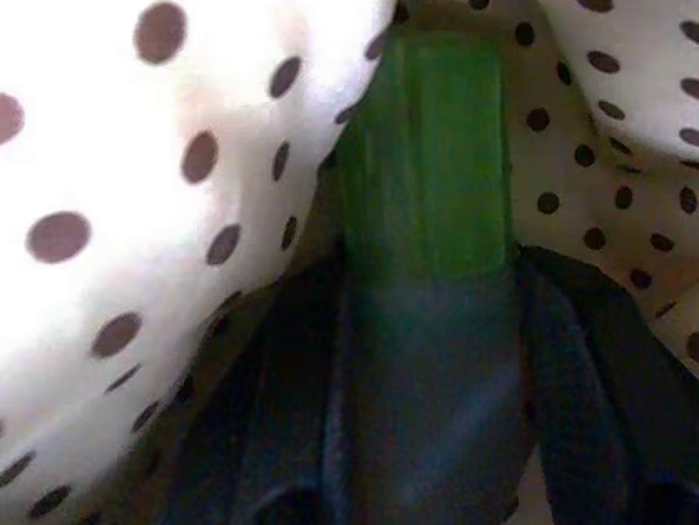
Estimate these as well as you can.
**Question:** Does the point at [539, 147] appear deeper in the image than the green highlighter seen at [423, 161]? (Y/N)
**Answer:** Y

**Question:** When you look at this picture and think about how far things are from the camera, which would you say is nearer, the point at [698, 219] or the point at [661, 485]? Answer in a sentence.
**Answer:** In this photo, of the point at [698, 219] and the point at [661, 485], the one closer to the camera is the point at [661, 485].

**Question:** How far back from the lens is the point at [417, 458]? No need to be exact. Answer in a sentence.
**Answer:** The range from the camera to the point at [417, 458] is 9 centimetres.

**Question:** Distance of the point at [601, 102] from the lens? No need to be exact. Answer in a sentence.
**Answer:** The range from the camera to the point at [601, 102] is 9 centimetres.

